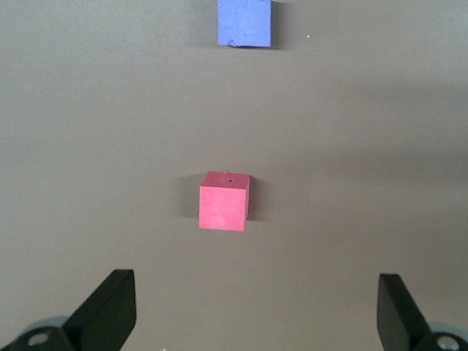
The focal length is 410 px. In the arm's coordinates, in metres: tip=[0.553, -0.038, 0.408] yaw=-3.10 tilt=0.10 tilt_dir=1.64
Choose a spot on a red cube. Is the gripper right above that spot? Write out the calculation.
Red cube: at (224, 201)
Going straight down, the gripper lands at: (274, 128)
Offset right in the image ~ -0.066 m
Offset up in the image ~ -0.085 m
Image right, in the arm's axes = (cos(yaw), sin(yaw)) = (cos(-3.10), sin(-3.10)) = (-0.999, -0.042)
Image up, in the arm's axes = (-sin(yaw), cos(yaw)) = (0.042, -0.999)
Move = offset right * image right + offset up * image up = -0.066 * (-0.999, -0.042) + (-0.085) * (0.042, -0.999) = (0.062, 0.088) m
New position = tip + move = (0.553, -0.038) + (0.062, 0.088) = (0.615, 0.050) m
Distance to move = sqrt(0.062**2 + 0.088**2) = 0.108 m
Lined up (within 0.02 m)? 0.108 >= 0.02, so no
